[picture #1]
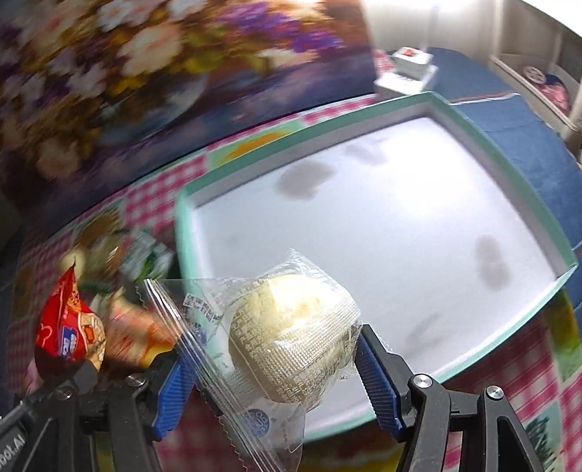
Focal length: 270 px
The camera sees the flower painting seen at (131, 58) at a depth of 8.3in.
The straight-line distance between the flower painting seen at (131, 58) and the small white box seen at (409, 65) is 12.3in.
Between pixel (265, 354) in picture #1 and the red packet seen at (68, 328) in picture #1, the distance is 3.8in.
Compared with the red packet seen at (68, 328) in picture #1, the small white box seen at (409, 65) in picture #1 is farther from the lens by 6.1in.
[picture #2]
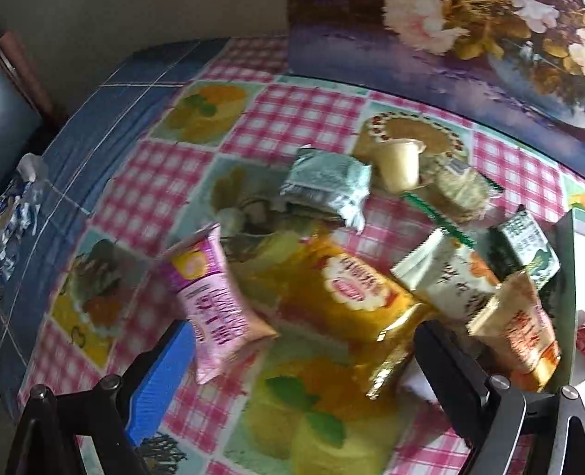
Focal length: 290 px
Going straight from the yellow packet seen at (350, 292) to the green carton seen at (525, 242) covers 6.0in.
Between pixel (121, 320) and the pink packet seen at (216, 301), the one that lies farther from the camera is pixel (121, 320).
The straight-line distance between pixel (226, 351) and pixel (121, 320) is 4.8in.
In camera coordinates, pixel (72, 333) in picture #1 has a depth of 3.5in.
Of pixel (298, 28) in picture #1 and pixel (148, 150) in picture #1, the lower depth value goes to pixel (298, 28) in picture #1.
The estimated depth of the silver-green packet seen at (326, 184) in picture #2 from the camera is 8.2in.
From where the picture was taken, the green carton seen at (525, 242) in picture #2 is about 6.6in away.
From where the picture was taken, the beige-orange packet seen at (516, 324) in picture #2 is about 4.9in away.
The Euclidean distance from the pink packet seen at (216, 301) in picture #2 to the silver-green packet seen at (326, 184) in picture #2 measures 4.5in.
